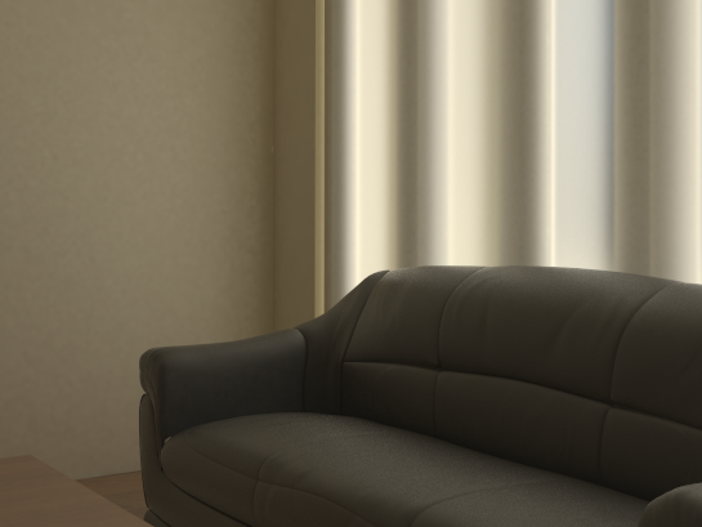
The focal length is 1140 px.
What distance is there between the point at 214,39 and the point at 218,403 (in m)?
1.84

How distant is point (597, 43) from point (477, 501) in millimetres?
1521

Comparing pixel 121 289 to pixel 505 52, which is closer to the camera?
pixel 505 52

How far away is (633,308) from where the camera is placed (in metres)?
2.82

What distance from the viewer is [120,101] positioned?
462 centimetres

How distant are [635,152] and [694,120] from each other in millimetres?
229

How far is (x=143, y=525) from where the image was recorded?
230 centimetres

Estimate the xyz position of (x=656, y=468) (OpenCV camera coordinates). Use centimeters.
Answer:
(70, 47, 265)

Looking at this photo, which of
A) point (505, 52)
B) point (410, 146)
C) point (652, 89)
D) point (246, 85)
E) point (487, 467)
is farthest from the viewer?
point (246, 85)

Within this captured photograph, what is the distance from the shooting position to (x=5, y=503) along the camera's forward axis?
2.46m

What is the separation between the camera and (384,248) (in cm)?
431

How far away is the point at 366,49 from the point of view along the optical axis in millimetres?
4367

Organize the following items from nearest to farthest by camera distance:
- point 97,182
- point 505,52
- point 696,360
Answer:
point 696,360, point 505,52, point 97,182

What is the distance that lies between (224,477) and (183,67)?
2158 millimetres

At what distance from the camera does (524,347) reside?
120 inches

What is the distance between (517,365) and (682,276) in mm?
525

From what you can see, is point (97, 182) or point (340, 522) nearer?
point (340, 522)

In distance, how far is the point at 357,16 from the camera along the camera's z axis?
14.5ft

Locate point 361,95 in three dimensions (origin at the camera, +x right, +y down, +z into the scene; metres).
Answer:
(0.04, -0.65, 4.41)

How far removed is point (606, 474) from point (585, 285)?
508mm

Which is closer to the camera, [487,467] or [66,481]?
[66,481]

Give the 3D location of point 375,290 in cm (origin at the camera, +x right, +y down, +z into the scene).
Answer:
(8, 9, 381)

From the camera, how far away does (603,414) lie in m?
2.81
